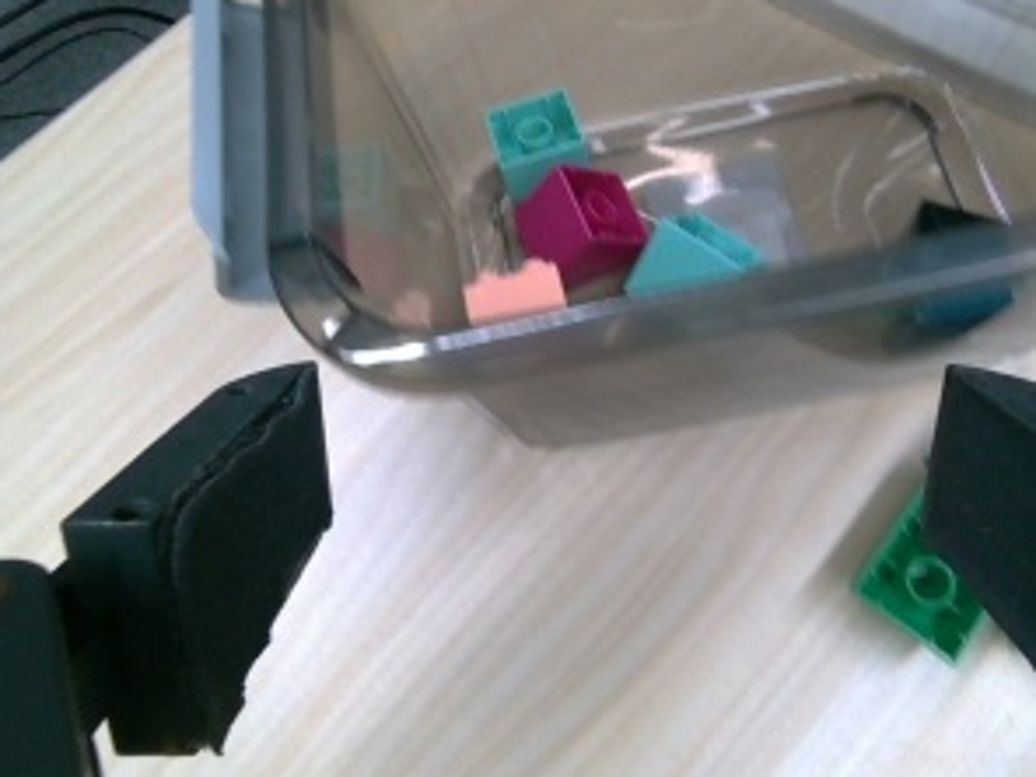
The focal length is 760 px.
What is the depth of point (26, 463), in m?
0.282
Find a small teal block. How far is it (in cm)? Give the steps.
Position in the image: (537, 134)
Opposite edges: (499, 157), (577, 128)
Span in pixels = √((577 − 499)² + (157 − 128)²) = 83 px
Actual span ≈ 3.1 cm
Depth = focal length × actual span ÷ span in pixels = 760 × 3.1 ÷ 83 = 28.4 cm
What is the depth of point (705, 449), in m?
0.255
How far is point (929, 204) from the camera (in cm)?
23.6
